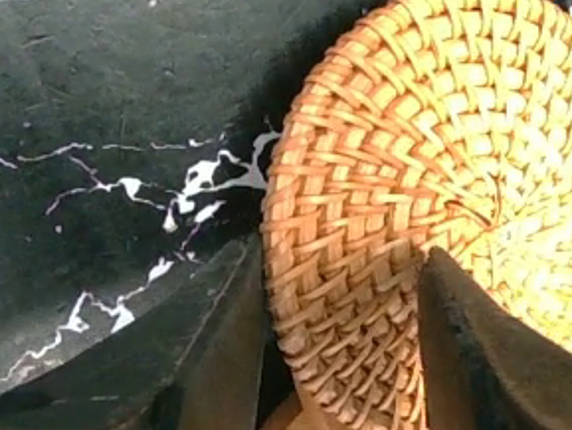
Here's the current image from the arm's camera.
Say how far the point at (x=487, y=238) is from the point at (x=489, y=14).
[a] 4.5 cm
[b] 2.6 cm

[a]

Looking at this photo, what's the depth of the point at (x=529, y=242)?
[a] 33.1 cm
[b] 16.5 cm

[b]

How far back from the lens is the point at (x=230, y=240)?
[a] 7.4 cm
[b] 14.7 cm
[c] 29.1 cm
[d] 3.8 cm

[b]

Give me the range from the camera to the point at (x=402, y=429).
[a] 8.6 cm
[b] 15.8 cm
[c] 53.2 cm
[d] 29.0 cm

[b]

